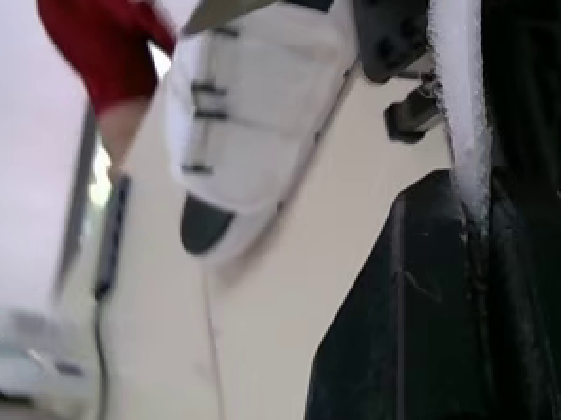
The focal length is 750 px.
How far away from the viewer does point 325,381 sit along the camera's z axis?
0.066 meters

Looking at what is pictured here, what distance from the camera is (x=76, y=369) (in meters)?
0.622

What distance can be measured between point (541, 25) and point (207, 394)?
287mm

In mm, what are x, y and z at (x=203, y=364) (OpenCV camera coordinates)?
(-38, 79, 406)

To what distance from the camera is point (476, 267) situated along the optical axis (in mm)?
78

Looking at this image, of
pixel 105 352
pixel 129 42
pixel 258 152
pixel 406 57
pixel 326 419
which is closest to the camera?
pixel 326 419

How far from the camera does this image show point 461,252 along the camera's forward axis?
7.1 centimetres

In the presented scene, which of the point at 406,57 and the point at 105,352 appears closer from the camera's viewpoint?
the point at 406,57

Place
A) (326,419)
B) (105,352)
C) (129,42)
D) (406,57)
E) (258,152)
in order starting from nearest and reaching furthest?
(326,419) → (406,57) → (258,152) → (105,352) → (129,42)

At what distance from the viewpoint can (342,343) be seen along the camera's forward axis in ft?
0.223

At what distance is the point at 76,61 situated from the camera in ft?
3.325

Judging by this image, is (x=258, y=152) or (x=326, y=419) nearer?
(x=326, y=419)

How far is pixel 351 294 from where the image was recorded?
0.072m

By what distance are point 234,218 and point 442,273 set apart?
1.069ft

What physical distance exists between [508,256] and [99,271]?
61.1 cm

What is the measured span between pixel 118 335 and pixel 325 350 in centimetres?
52.1

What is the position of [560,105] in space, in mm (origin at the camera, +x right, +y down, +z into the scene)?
(56, -21, 142)

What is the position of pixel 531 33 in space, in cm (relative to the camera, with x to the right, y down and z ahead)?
(5.2, -3.7, 14.6)

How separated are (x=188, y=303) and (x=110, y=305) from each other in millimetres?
181

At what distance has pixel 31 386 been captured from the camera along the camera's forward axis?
0.621 m

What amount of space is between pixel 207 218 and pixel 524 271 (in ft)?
1.141

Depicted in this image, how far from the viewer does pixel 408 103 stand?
200mm

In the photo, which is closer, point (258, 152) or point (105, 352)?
point (258, 152)
